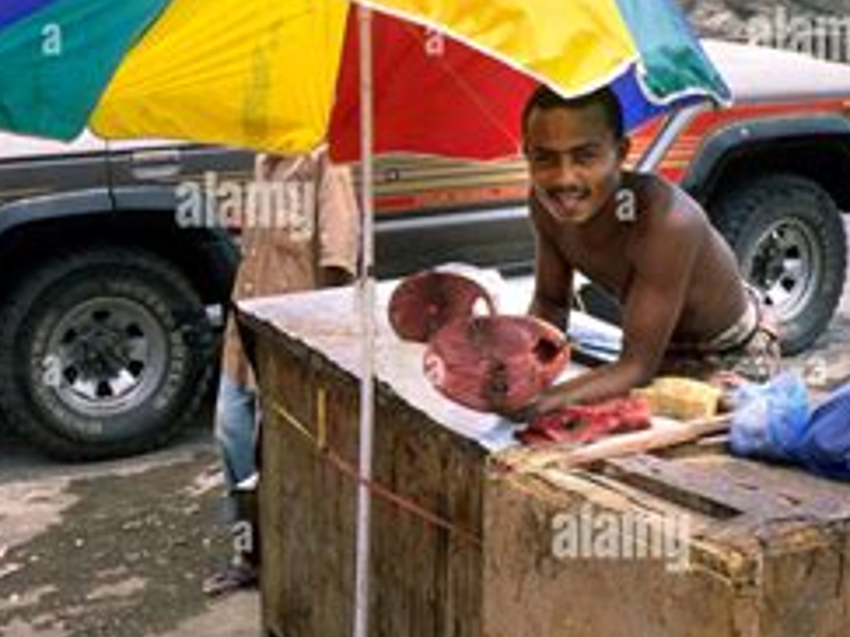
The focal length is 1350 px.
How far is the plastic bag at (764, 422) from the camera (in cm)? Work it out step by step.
Endpoints: (785, 370), (784, 463)
Actual span ≈ 17.7 cm
Span in the image = sqrt((785 - 784)^2 + (463 - 370)^2) = 93 px
Distance from the camera = focal length * actual span / span in the image = 1350 * 17.7 / 93 = 256.9 cm
